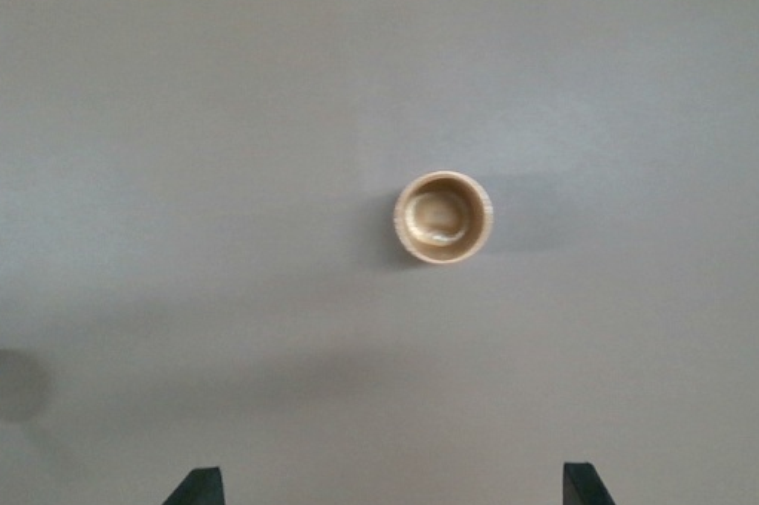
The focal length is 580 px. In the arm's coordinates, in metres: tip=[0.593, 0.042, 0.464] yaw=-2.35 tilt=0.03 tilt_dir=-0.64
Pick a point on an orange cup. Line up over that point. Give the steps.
Orange cup: at (444, 219)
Going straight down, the gripper lands at: (420, 285)
Gap right in the picture ≈ 0.027 m
Gap up in the picture ≈ 0.071 m
Picture right, in the arm's axes = (cos(yaw), sin(yaw)) = (cos(-2.35), sin(-2.35)) = (-0.703, -0.711)
Picture up, in the arm's axes = (-sin(yaw), cos(yaw)) = (0.711, -0.703)
Move = gap right × picture right + gap up × picture up = 0.027 × (-0.703, -0.711) + 0.071 × (0.711, -0.703) = (0.031, -0.069) m
Target = tip + move = (0.593, 0.042) + (0.031, -0.069) = (0.624, -0.027) m
Length of the move = √(0.031² + (-0.069)²) = 0.076 m
Lined up before the move (within 0.02 m)? 0.076 ≥ 0.02, so no
